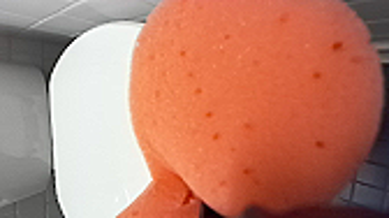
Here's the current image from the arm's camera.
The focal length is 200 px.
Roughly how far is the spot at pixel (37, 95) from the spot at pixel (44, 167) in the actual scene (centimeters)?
~18.4 centimeters
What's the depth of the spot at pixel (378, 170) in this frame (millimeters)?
~419 millimeters
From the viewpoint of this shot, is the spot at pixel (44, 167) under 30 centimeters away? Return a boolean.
false
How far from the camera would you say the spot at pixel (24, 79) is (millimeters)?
~477 millimeters
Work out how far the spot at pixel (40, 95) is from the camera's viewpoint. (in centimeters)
~48.7 centimeters
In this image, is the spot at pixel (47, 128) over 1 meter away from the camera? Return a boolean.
false
